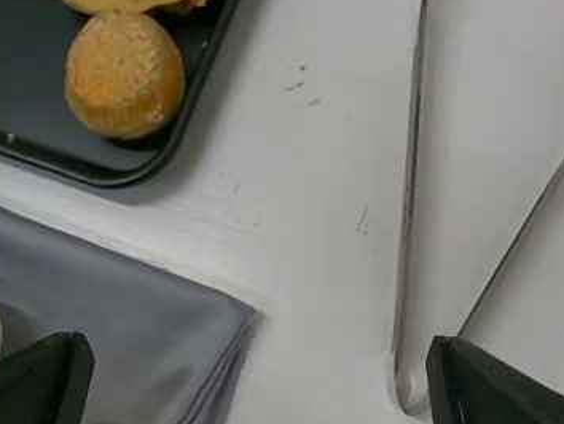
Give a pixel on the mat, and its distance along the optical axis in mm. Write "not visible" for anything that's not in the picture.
(144,337), 315 millimetres
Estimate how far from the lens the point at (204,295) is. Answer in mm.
312
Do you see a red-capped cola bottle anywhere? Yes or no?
no
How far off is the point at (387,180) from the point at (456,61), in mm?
80
